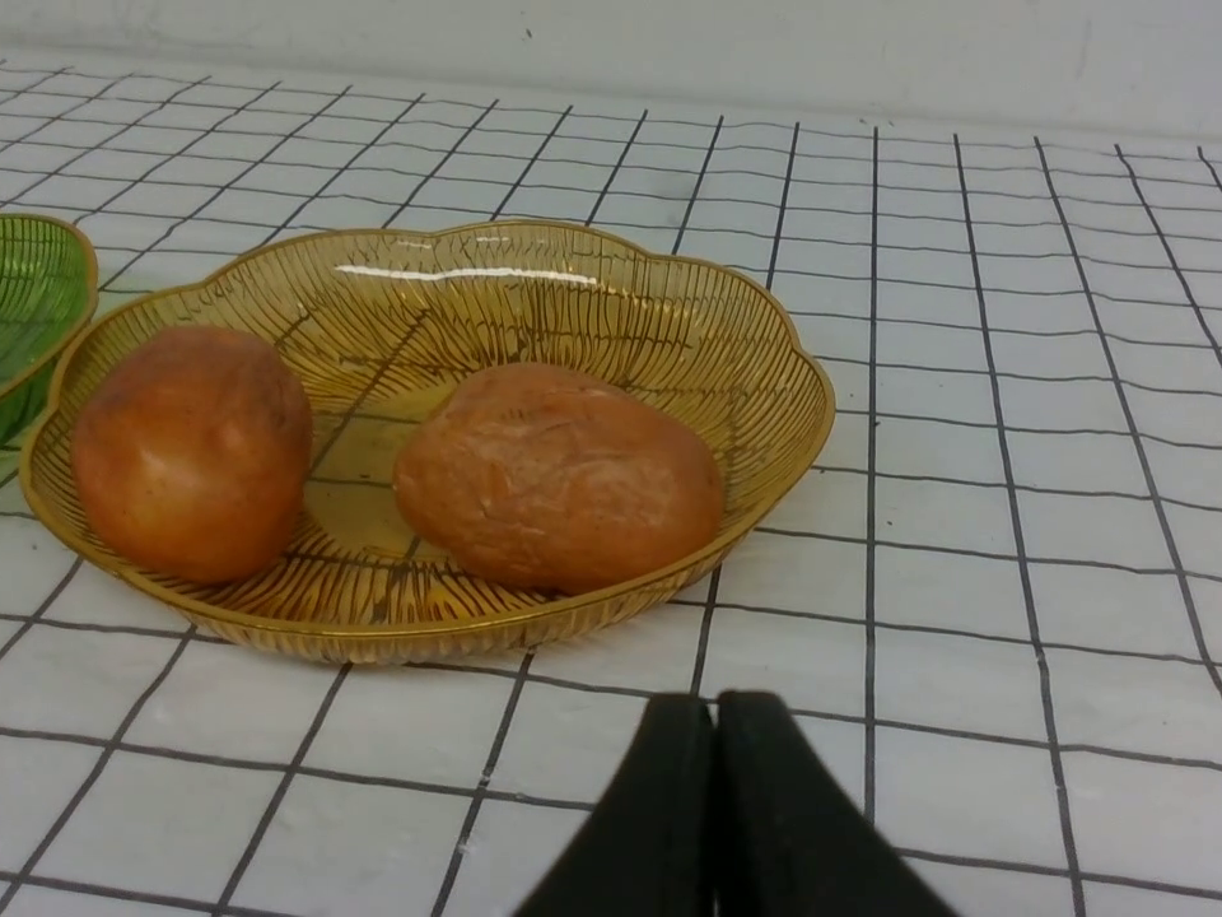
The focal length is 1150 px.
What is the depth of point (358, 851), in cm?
27.5
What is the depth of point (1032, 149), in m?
0.687
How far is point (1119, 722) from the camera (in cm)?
31.4
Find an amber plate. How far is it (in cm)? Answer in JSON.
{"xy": [602, 306], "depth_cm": 46.3}
